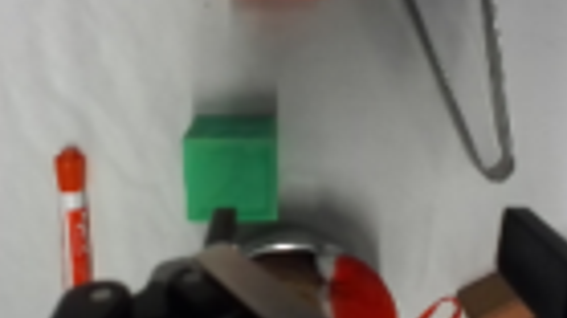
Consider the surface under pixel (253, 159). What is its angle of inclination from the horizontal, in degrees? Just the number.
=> 1
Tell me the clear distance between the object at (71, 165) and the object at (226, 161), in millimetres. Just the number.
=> 82
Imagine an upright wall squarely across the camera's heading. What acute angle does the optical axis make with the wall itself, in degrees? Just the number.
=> 17
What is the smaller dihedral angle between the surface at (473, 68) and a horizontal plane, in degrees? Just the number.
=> 0
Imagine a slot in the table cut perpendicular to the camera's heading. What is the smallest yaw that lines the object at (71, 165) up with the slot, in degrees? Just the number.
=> 88
